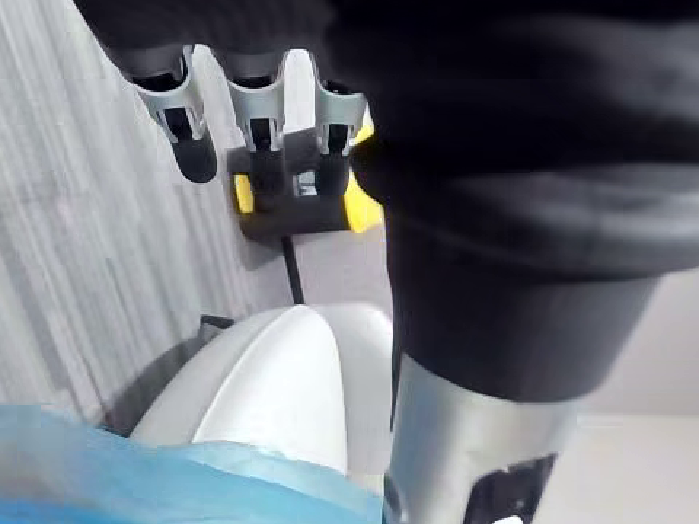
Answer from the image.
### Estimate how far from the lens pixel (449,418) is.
7.6 cm

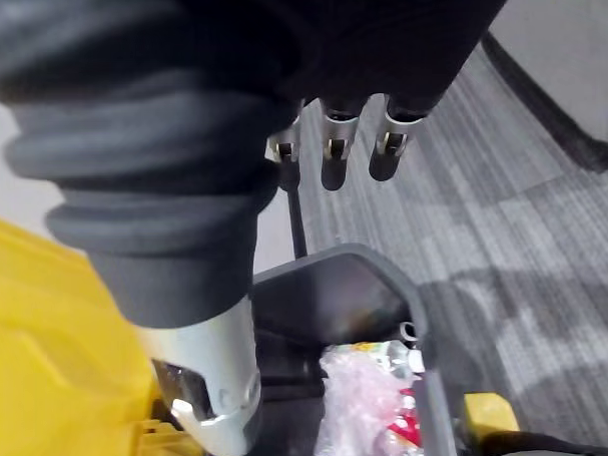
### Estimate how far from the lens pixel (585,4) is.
31.3 cm

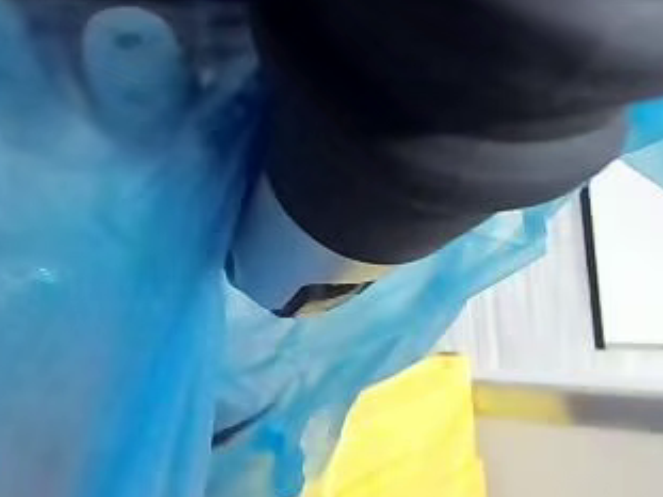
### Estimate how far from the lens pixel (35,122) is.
8.3 cm

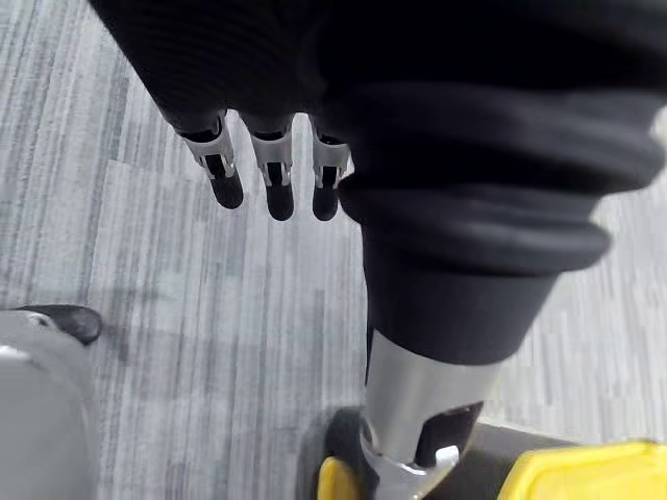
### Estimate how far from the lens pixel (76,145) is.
49.5 cm

